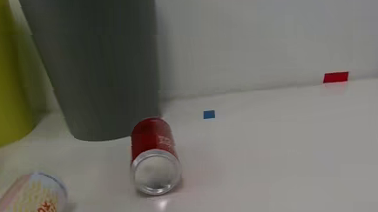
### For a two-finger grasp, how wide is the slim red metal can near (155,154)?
roughly 47 millimetres

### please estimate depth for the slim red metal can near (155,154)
roughly 340 millimetres

